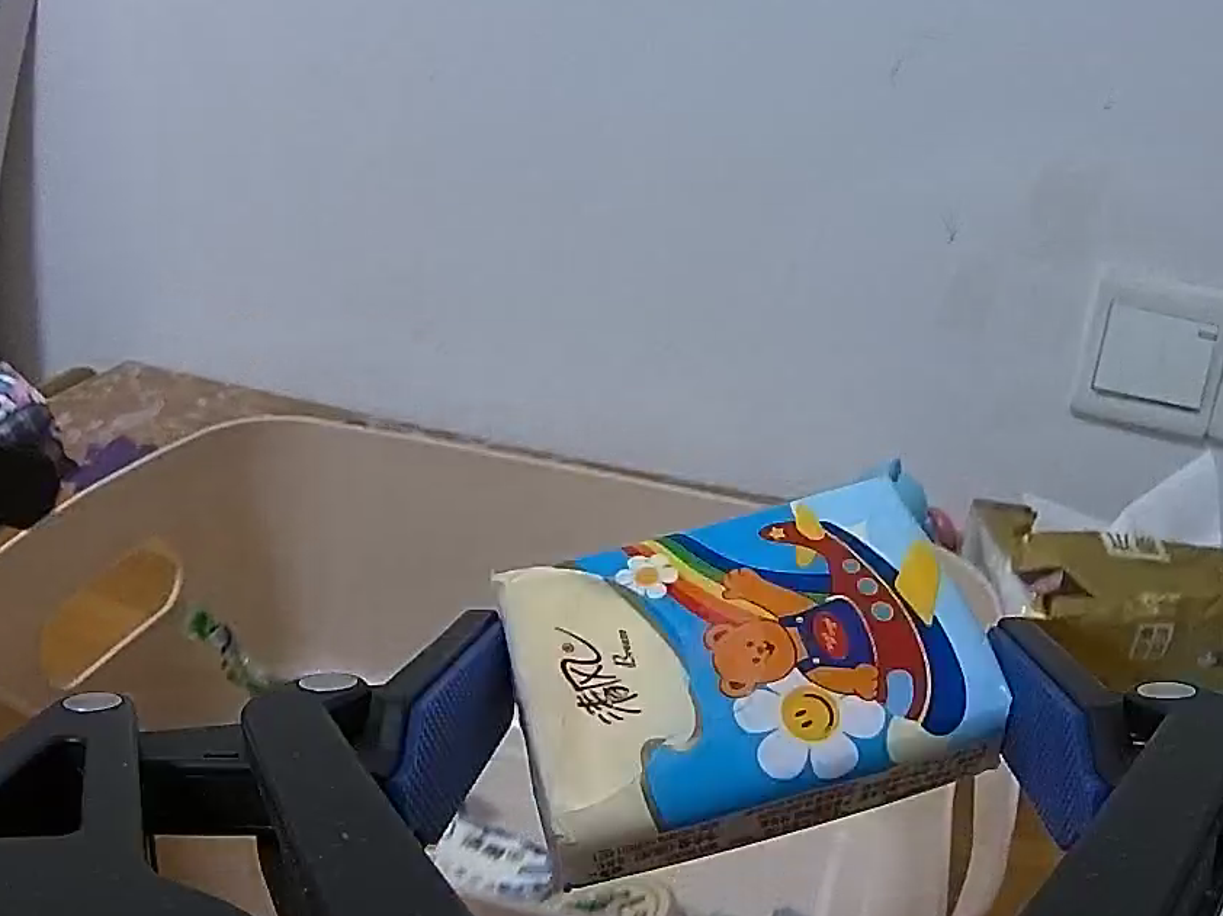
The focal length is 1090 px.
* **the blue cartoon-bear tissue pack real width:** 6 centimeters
* **3D dist the beige plastic bin seen at (337, 543) to the blue cartoon-bear tissue pack seen at (741, 681):** 33 centimeters
* **closer to camera (the beige plastic bin vs the blue cartoon-bear tissue pack):** The blue cartoon-bear tissue pack
